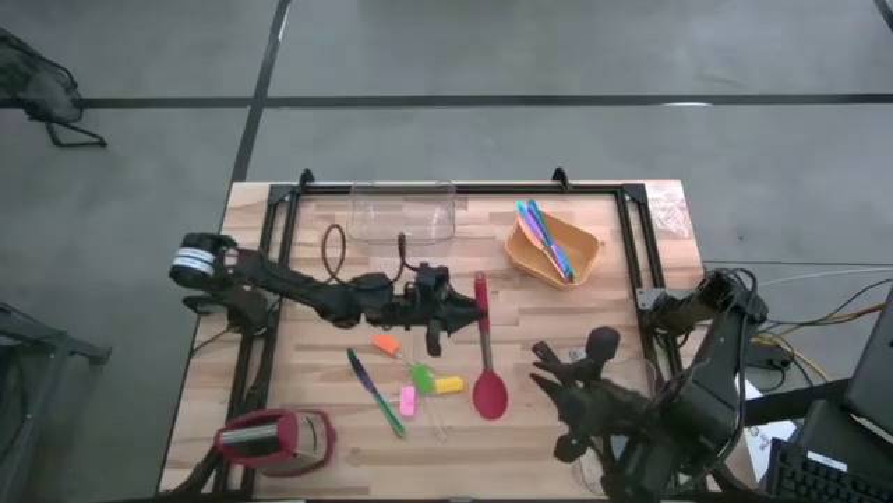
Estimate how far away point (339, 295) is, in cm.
76.8
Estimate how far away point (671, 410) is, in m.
0.48
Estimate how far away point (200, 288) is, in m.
0.68
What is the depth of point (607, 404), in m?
0.54
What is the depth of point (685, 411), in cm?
47.4
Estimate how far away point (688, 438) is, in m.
0.52
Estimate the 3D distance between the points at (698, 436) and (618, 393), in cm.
10.4
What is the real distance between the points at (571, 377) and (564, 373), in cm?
2.0
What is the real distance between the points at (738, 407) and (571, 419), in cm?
17.7
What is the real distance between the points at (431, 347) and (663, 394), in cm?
33.4
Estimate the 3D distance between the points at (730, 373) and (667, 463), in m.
0.12
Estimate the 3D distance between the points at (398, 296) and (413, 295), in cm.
4.8
